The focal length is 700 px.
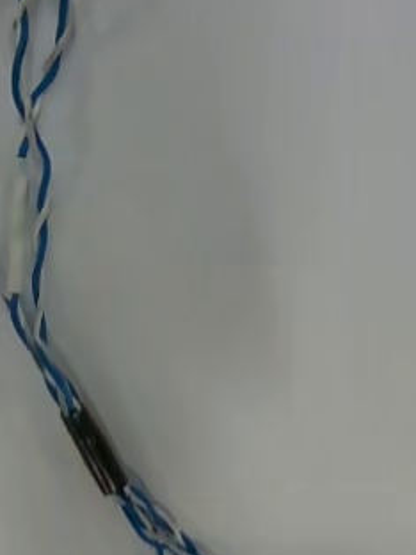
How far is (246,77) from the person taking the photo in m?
0.12

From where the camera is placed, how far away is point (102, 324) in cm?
13.2

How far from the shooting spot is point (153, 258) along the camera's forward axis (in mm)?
129

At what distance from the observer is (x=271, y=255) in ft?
0.42

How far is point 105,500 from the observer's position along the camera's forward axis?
143 millimetres

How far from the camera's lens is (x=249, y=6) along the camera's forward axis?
11.8cm

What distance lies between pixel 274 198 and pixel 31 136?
0.04 m

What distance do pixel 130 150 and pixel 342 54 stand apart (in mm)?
38

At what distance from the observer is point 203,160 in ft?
0.41

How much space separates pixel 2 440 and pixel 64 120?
0.06 meters

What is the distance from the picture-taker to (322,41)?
0.12 meters

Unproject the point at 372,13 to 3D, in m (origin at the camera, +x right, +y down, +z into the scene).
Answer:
(0.027, -0.042, 0.119)

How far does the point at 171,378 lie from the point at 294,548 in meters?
0.05

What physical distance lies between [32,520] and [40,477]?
0.01 m

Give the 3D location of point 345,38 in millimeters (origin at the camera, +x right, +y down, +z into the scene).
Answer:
(23, -38, 120)

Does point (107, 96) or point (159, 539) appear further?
point (159, 539)

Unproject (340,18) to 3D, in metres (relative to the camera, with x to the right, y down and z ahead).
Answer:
(0.021, -0.041, 0.119)

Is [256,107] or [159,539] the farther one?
[159,539]

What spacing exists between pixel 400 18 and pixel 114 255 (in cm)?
6.2

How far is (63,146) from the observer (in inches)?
4.84
